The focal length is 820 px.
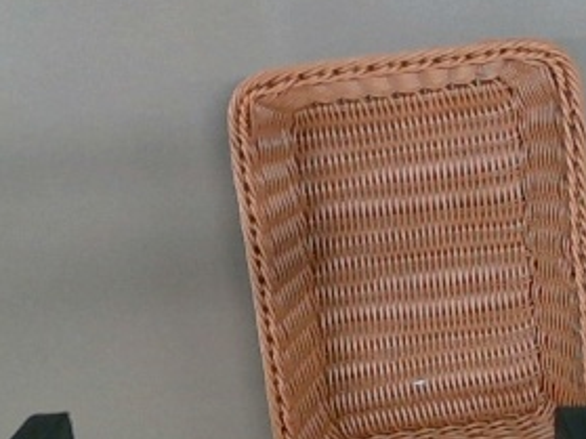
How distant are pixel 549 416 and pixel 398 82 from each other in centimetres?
29.3

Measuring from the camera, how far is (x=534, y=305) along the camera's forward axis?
24.69 inches

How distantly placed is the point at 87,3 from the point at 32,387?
31.8 centimetres

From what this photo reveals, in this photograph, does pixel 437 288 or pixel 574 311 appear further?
pixel 437 288

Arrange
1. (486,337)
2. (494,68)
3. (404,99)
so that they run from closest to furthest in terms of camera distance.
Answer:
(494,68) < (404,99) < (486,337)

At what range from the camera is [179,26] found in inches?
24.25

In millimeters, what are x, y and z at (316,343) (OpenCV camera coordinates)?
(19, 96, 654)

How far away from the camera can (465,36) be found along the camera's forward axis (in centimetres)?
58.8

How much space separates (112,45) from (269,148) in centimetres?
15.0

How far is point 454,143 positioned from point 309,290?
16.1cm

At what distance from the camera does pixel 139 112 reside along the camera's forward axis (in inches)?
25.10

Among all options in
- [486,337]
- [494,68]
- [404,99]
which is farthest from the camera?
[486,337]

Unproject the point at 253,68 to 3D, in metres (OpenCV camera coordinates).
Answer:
(-0.030, -0.115, 0.617)

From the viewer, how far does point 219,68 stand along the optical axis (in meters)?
0.62

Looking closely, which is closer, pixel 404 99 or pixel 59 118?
pixel 404 99

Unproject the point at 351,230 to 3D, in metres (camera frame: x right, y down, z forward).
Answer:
(0.046, 0.007, 0.635)

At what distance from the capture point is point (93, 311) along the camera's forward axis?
2.245 ft

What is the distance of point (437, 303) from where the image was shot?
0.64 meters

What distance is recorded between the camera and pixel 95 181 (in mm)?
657

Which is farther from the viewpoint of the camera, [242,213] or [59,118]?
[59,118]

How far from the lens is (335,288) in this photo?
649 mm

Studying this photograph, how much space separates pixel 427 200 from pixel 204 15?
0.22 m

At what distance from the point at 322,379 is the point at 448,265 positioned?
0.446ft
